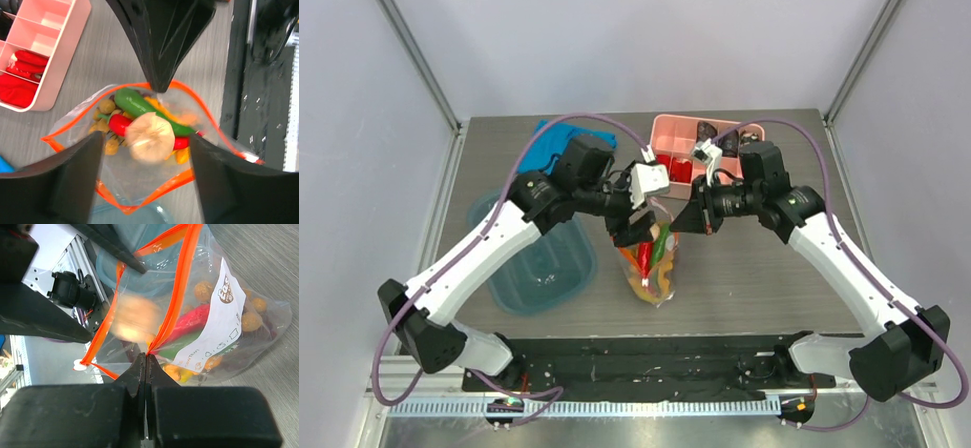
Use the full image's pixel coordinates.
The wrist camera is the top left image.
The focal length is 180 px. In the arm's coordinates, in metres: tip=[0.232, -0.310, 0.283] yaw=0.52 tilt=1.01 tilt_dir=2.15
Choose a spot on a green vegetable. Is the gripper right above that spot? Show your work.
Green vegetable: pixel (132, 103)
Where the gripper would land: (156, 136)
Error right in the image ≈ -0.019 m
Error up in the image ≈ 0.036 m
Image right, in the arm's axes = (cos(yaw), sin(yaw)) = (cos(0.52), sin(0.52)) = (0.868, 0.497)
Image up, in the arm's axes = (-sin(yaw), cos(yaw)) = (-0.497, 0.868)
Move = error right × image right + error up × image up = -0.019 × (0.868, 0.497) + 0.036 × (-0.497, 0.868) = (-0.034, 0.022) m
Goal = tip + move = (0.232, -0.310) + (-0.034, 0.022) = (0.198, -0.288) m
Length of the move = √((-0.034)² + 0.022²) = 0.040 m
Lined up (within 0.02 m)? 0.040 ≥ 0.02, so no
